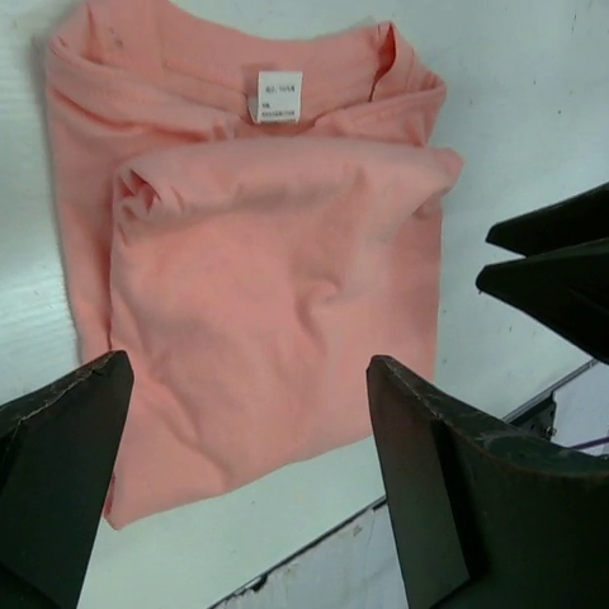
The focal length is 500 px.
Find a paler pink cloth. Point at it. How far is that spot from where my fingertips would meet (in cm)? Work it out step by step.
Where the fingertips would meet: pixel (246, 365), depth ≈ 14.9 cm
Paler pink cloth: pixel (250, 256), depth ≈ 25.1 cm
Ahead = object depth - fingertip depth = 25.1 - 14.9 = 10.2 cm
Right of the fingertips ≈ -0.2 cm
Down from the fingertips ≈ -4.3 cm
Straight-line distance = sqrt(ahead^2 + right^2 + down^2) = sqrt(10.2^2 + (-0.2)^2 + (-4.3)^2) = 11.1 cm
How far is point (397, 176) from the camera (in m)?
0.265
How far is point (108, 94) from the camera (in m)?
0.198
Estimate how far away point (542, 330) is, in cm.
52.3
